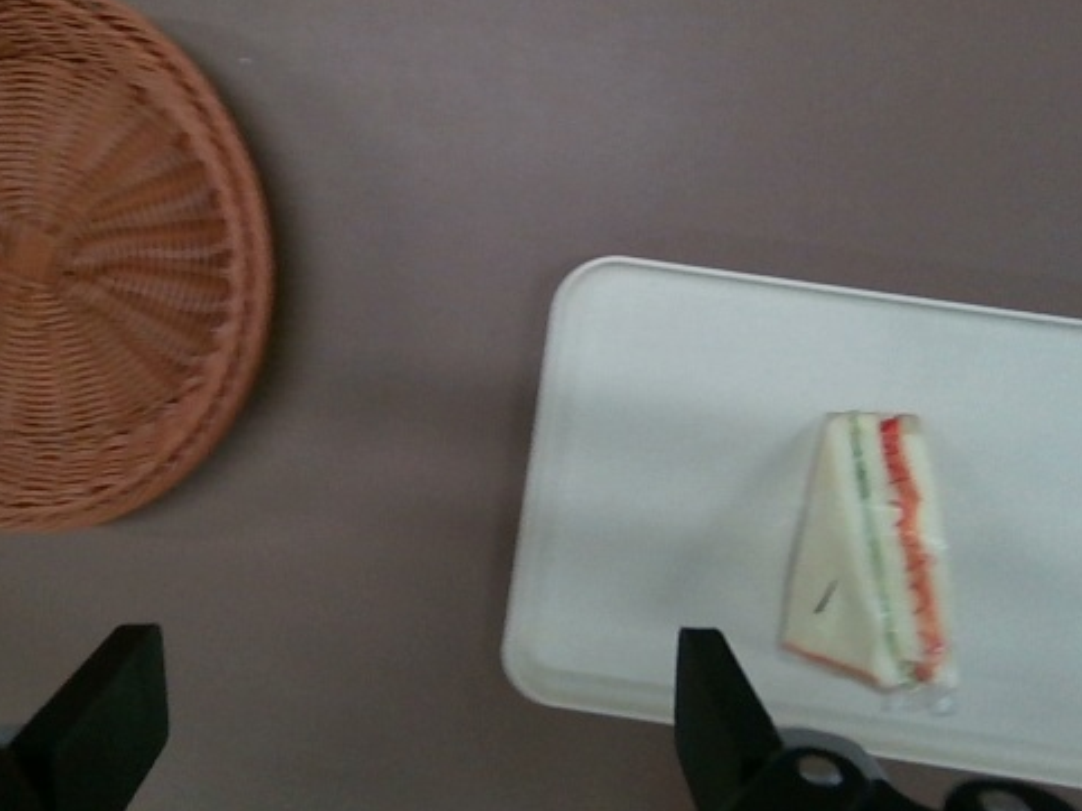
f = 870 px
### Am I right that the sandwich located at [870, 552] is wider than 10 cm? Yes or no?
no

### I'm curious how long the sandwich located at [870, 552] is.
approximately 14.5 cm

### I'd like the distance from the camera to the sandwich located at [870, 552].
approximately 43.3 cm

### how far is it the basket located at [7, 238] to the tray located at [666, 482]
approximately 39.6 cm

